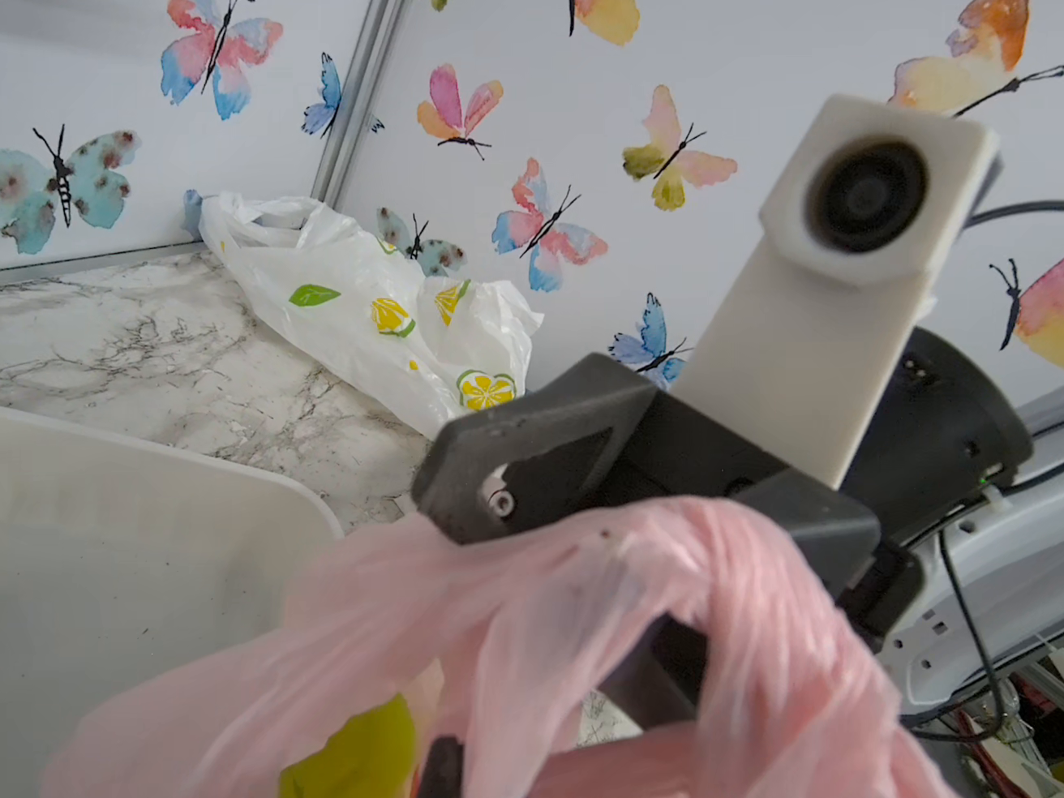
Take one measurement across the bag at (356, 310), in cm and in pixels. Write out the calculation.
Physical size: about 15.4 cm
Edges: (331, 371), (386, 243)
Size in pixels = sqrt((386 - 331)^2 + (371 - 243)^2) = 139 px
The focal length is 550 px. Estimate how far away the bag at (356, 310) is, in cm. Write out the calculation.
Distance from the camera = focal length * physical size / size in pixels = 550 * 15.4 / 139 = 60.9 cm
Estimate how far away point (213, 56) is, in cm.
53.9
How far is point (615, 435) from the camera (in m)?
0.133
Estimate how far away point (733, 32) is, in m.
0.580
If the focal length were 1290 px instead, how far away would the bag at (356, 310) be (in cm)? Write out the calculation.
Distance from the camera = focal length * physical size / size in pixels = 1290 * 15.4 / 139 = 142.9 cm
